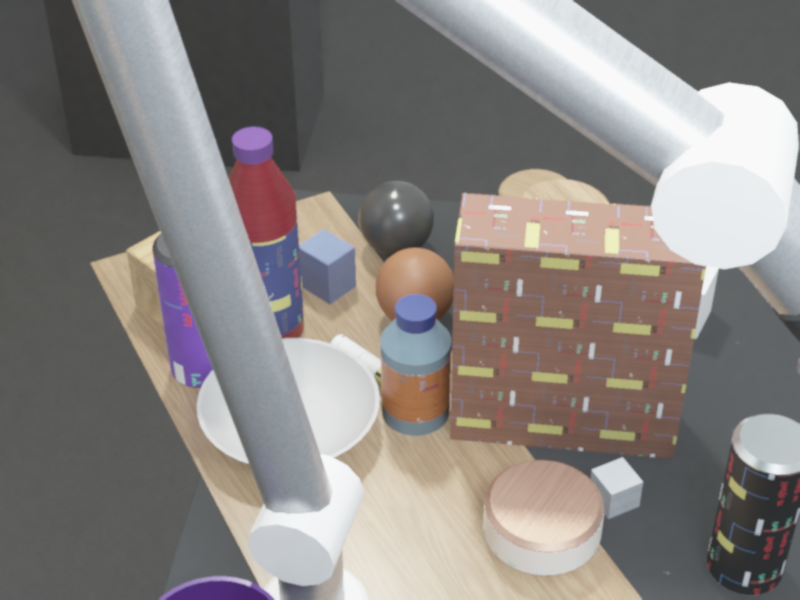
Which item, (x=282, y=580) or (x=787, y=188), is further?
(x=282, y=580)

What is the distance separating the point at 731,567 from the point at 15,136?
201.5 centimetres

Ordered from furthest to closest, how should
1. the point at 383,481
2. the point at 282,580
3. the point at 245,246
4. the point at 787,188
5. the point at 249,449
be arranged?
1. the point at 383,481
2. the point at 282,580
3. the point at 249,449
4. the point at 245,246
5. the point at 787,188

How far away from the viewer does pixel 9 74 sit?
9.374ft

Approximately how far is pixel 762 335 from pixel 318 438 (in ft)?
1.265

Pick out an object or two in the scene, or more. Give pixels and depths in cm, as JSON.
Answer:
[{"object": "block", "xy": [617, 487], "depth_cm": 104.3}, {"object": "box", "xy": [569, 327], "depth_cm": 102.3}]

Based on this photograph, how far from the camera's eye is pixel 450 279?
3.887 ft

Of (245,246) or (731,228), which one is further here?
(245,246)

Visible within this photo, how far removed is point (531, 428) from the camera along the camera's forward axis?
109.5cm

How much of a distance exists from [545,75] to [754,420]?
1.379 feet

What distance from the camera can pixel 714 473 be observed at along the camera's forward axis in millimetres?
1089

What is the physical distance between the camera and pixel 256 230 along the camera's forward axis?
1.108 meters

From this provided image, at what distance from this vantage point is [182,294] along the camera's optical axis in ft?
3.570

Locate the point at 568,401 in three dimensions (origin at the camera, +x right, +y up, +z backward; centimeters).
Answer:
(12.5, -7.6, -107.1)

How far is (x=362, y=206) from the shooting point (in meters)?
1.258

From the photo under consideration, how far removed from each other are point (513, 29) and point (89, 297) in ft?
6.042

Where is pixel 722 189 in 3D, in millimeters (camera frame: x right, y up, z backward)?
(134, 46, -598)

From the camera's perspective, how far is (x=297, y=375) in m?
1.158
